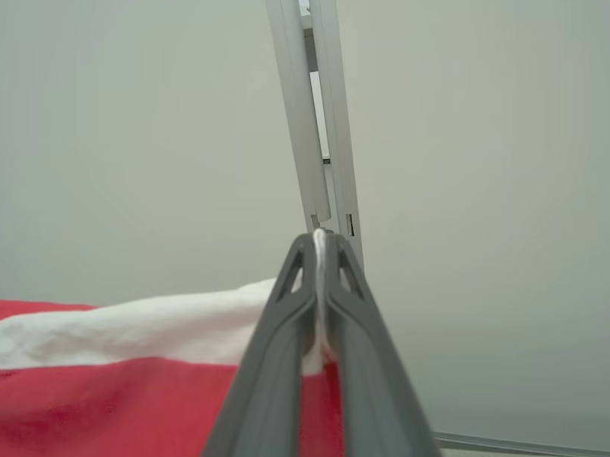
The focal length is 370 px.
(1) Give me the range from the camera to the plain pale wall at 542,133.
Solution: ~16.6 inches
(2) Which is farther out, the spot at 453,316 or the spot at 433,169?
Solution: the spot at 453,316
(3) checking depth order, the spot at 360,58 or the spot at 13,111 nearer the camera?
Solution: the spot at 360,58
(4) How far does the camera sit from the spot at 185,251?
Solution: ~25.2 inches
